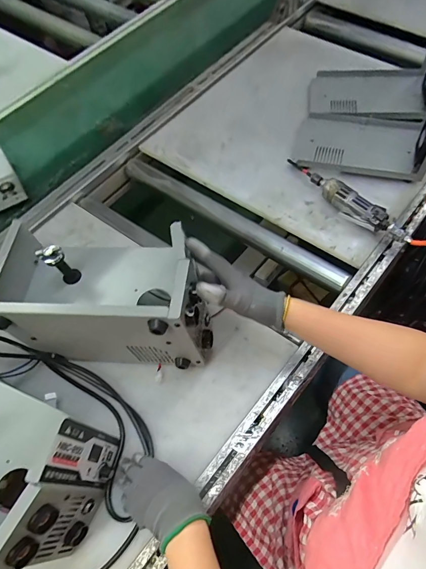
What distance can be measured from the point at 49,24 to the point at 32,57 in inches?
11.36

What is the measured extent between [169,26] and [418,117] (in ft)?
2.301

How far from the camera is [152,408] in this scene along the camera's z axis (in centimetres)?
51.7

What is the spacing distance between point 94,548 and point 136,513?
0.325 feet

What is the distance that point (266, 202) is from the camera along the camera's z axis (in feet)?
2.444

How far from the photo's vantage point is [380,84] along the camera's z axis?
2.957 ft

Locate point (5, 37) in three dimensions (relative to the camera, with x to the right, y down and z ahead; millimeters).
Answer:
(-511, -587, 1159)

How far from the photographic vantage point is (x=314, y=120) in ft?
2.812

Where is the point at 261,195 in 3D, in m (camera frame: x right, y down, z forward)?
(0.112, -0.162, 0.760)

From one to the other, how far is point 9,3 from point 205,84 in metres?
0.744

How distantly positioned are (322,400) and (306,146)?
58.8cm

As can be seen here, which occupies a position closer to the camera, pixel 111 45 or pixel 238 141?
pixel 238 141

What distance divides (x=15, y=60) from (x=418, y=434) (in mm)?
1287

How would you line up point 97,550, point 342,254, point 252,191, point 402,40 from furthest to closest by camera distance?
point 402,40 > point 252,191 > point 342,254 > point 97,550

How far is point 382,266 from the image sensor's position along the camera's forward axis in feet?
2.032

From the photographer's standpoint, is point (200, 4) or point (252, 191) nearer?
point (252, 191)

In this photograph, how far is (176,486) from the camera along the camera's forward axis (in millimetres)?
393

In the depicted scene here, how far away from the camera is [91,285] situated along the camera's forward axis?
1.975 ft

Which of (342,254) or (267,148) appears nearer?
(342,254)

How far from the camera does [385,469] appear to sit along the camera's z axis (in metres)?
0.251

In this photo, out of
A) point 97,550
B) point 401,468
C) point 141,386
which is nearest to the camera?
point 401,468

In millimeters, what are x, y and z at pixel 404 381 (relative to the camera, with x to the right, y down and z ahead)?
(243, 123, 371)

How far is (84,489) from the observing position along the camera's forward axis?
1.336 ft
